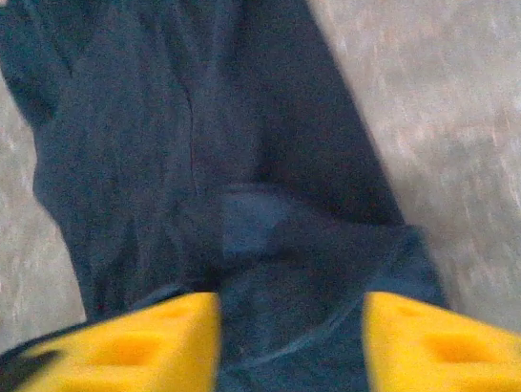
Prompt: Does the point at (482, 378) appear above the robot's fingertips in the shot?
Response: no

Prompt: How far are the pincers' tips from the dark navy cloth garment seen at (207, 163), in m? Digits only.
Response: 0.15

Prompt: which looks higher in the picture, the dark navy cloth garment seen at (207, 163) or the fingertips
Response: the dark navy cloth garment seen at (207, 163)

